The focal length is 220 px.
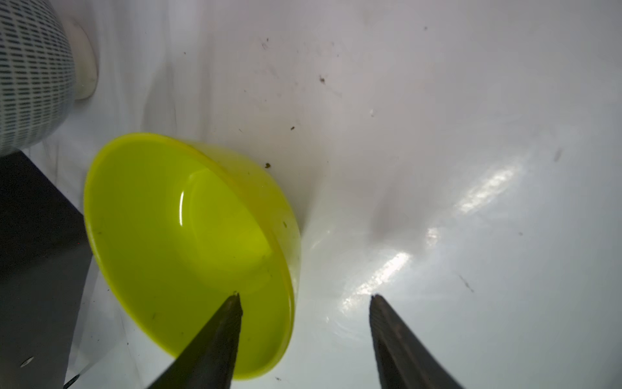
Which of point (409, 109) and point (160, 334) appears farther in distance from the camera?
point (160, 334)

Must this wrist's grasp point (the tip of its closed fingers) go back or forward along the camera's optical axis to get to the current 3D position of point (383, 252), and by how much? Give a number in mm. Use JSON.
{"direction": "forward", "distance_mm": 21}

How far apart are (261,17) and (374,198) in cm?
9.7

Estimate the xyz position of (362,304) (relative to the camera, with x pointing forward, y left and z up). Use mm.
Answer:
(129, -36, -66)

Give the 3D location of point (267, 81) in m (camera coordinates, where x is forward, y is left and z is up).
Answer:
(0.110, 0.018, 0.049)

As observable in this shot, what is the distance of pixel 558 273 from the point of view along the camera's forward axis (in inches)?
3.60

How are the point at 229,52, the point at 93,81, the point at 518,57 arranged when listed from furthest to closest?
the point at 93,81, the point at 229,52, the point at 518,57

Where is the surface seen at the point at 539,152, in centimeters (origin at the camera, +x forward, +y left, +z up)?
(8.3, -9.0, 1.1)

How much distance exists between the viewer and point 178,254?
0.460 ft

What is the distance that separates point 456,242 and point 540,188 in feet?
0.12

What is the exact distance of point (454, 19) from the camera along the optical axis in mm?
80

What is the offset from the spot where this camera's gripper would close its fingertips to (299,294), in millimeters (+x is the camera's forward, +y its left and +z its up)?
(50, 1, -17)

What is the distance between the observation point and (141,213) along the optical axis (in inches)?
4.81

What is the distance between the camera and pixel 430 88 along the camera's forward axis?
0.09 meters

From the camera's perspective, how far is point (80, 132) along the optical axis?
0.17m

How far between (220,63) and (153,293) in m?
0.13

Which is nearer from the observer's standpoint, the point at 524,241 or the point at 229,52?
the point at 524,241

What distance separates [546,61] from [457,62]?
27 millimetres

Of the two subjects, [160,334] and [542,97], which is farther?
[160,334]

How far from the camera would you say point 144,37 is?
0.13 meters

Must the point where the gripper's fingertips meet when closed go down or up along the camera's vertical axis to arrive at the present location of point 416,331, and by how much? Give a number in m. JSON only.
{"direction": "down", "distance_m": 0.026}

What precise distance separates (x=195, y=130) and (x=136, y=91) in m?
0.05

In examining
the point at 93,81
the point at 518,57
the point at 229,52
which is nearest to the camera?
the point at 518,57

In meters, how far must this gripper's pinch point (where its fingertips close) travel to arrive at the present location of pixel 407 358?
0.04

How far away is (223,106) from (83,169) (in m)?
0.15

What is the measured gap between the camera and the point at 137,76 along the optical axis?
0.14 meters

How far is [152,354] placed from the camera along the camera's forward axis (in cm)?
24.1
